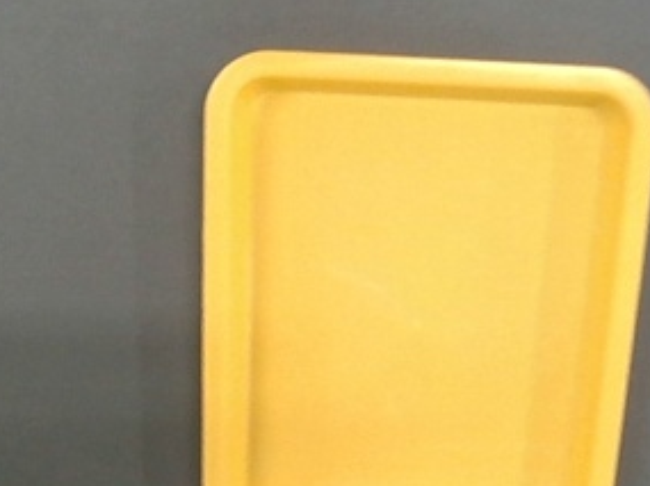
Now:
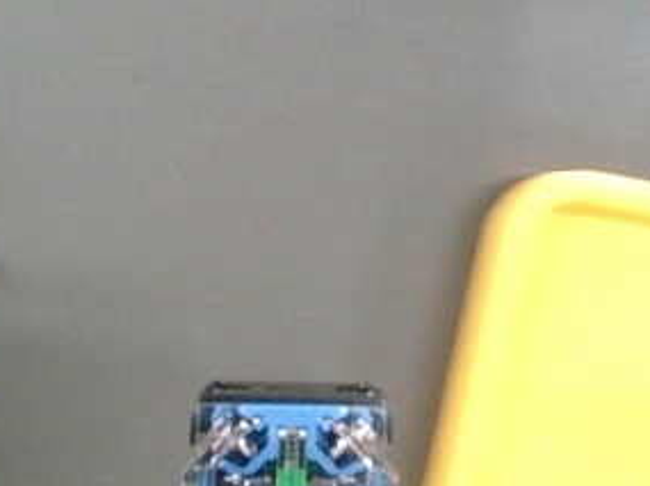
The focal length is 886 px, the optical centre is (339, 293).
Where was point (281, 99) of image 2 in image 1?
[31, 30]
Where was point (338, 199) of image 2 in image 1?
[92, 106]
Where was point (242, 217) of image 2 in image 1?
[20, 132]
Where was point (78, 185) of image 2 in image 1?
out of view
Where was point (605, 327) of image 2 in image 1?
[333, 184]
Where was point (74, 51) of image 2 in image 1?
out of view
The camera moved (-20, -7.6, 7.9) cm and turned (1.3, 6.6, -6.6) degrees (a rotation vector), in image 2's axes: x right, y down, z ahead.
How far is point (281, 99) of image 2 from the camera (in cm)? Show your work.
In image 1: (31, 30)
Lens distortion: small
Without the rotation = (31, 30) rotated by (-1.3, -6.6, 6.6) degrees = (-53, -1)
Parallax in x = -53 - 281 = -334 px
Pixels from centre = -53 - 339 = -392 px
Depth = (focal length × move right - pixels from centre × move ahead) / parallax = (886 × (-20) - (-392) × 7.9) / (-334) = (-17720 - (-3096.8)) / (-334) = -14623.2 / (-334) = 43.8 cm
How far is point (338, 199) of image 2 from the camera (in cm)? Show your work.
In image 1: (92, 106)
Lens distortion: small
Without the rotation = (92, 106) rotated by (-1.3, -6.6, 6.6) degrees = (3, 86)
Parallax in x = 3 - 338 = -335 px
Pixels from centre = 3 - 339 = -336 px
Depth = (focal length × move right - pixels from centre × move ahead) / parallax = (886 × (-20) - (-336) × 7.9) / (-335) = (-17720 - (-2654.4)) / (-335) = -15065.6 / (-335) = 45.0 cm
